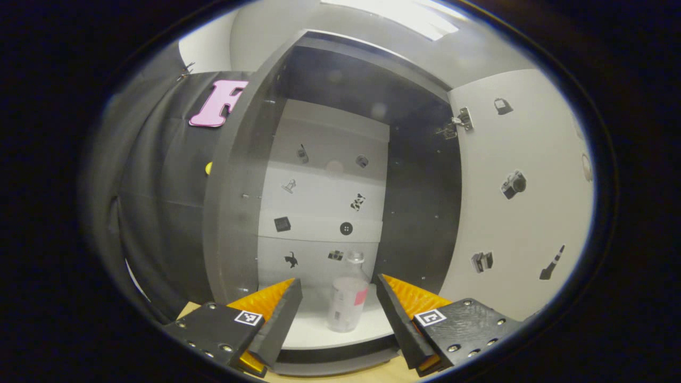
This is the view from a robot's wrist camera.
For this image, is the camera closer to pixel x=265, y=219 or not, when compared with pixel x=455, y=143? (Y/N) N
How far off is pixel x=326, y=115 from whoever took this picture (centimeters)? It's about 48.9 centimeters away.
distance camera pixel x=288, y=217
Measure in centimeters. Around 42.6 centimeters.
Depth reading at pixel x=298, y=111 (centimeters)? 45.9 centimeters or so.
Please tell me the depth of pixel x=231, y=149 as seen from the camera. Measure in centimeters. It's roughly 12.3 centimeters from the lens.
